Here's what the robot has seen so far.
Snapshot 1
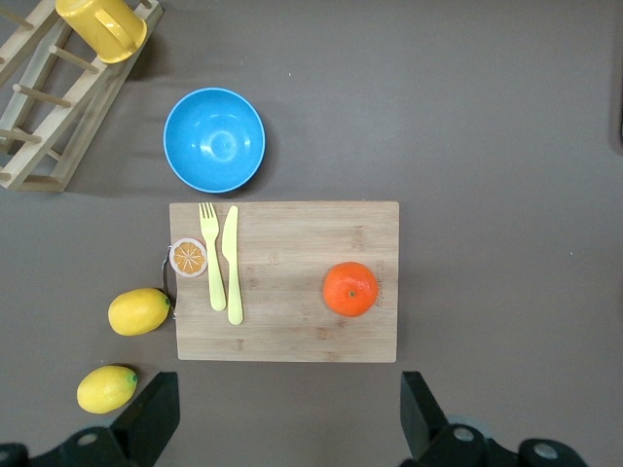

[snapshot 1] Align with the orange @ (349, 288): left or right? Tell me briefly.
Right, judging by the image.

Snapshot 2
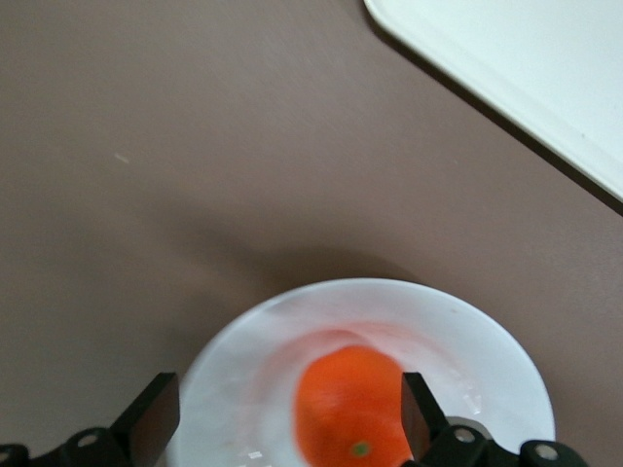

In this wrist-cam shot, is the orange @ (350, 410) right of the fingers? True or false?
true

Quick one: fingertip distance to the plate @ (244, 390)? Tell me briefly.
About 7.2 cm straight-line.

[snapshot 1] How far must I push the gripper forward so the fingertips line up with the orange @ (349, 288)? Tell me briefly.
Around 32.2 cm to go.

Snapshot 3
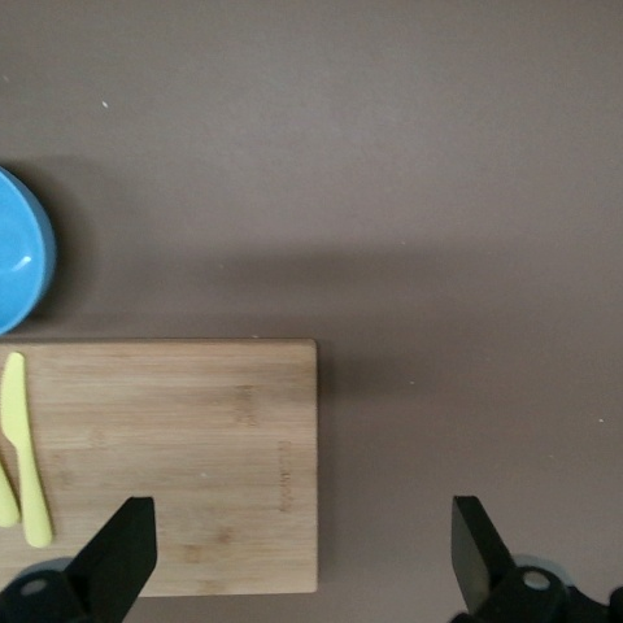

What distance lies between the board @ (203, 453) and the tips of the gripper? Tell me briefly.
I'd put it at 27.8 cm.

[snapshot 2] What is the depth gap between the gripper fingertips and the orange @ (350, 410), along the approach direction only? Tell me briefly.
Something like 2.5 cm.

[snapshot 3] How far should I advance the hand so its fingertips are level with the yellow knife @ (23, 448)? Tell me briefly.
Something like 23.5 cm.

